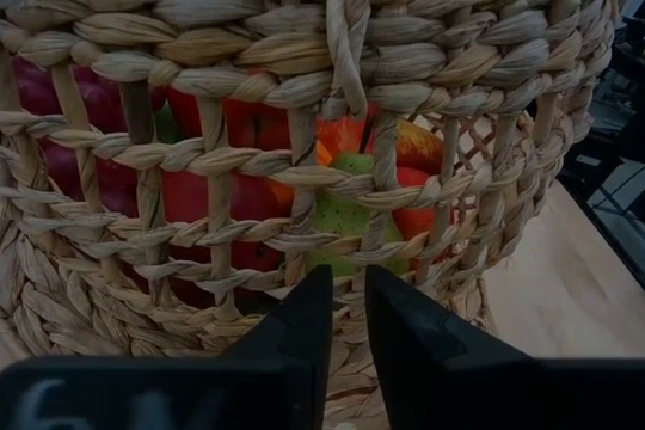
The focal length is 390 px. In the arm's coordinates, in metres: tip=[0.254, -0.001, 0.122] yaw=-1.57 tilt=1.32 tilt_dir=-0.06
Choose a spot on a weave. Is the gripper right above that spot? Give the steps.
Weave: pixel (220, 219)
Spot straight below the gripper: (355, 286)
Offset right in the image ≈ -0.039 m
Offset up in the image ≈ -0.002 m
Image right, in the arm's axes = (cos(yaw), sin(yaw)) = (cos(-1.57), sin(-1.57)) = (0.001, -1.000)
Image up, in the arm's axes = (-sin(yaw), cos(yaw)) = (1.000, 0.001)
Move = offset right × image right + offset up × image up = -0.039 × (0.001, -1.000) + (-0.002) × (1.000, 0.001) = (-0.002, 0.039) m
Target = tip + move = (0.254, -0.001) + (-0.002, 0.039) = (0.252, 0.038) m
Distance to move = √((-0.002)² + 0.039²) = 0.039 m
Lined up (within 0.02 m)? 0.039 ≥ 0.02, so no
